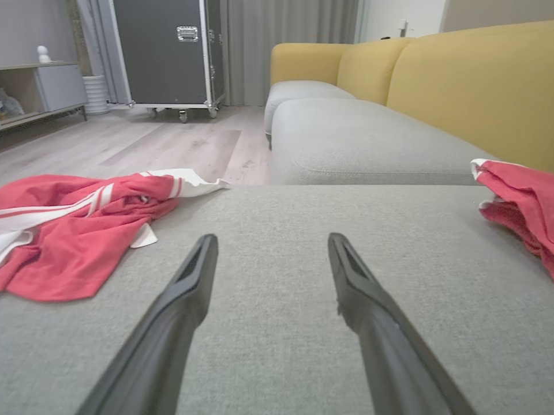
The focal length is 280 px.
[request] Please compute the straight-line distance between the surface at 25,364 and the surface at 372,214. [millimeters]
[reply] 340 mm
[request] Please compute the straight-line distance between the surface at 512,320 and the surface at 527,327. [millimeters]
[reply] 10 mm
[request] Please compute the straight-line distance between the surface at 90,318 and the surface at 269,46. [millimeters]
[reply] 3679 mm
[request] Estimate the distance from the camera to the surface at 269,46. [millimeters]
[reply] 3318 mm
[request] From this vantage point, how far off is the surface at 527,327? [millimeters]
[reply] 199 mm
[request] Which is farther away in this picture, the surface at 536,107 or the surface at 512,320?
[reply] the surface at 536,107
